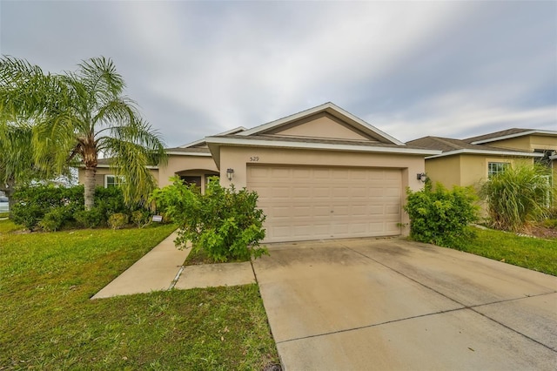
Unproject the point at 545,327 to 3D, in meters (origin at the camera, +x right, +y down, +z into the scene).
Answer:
(3.08, 1.63, 2.53)

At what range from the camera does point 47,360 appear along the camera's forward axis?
205 cm

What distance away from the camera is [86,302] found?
10.2ft

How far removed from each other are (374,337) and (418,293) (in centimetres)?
146

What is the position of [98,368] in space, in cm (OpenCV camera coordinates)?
(-161, 164, 196)

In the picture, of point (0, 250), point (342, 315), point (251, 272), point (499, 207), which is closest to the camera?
point (342, 315)

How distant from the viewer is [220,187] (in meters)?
4.83

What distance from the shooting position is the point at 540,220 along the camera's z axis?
8219 mm

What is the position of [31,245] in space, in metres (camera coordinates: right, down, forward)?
(-7.27, 1.76, 6.44)

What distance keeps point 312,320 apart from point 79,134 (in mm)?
10189

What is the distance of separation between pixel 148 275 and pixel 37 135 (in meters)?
6.37

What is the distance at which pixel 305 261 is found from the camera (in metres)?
4.81

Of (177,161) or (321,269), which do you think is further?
(177,161)

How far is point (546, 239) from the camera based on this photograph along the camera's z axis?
6.70 metres

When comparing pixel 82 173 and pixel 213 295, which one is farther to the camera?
pixel 82 173

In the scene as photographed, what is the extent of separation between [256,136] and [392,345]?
545cm

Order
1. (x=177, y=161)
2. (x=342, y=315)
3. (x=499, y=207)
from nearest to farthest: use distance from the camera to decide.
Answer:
(x=342, y=315), (x=499, y=207), (x=177, y=161)

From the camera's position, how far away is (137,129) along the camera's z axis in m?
8.75

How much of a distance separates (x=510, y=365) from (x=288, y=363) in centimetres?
200

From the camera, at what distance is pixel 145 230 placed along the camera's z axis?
8555 mm

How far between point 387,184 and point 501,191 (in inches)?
188

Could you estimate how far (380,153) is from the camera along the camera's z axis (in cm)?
693
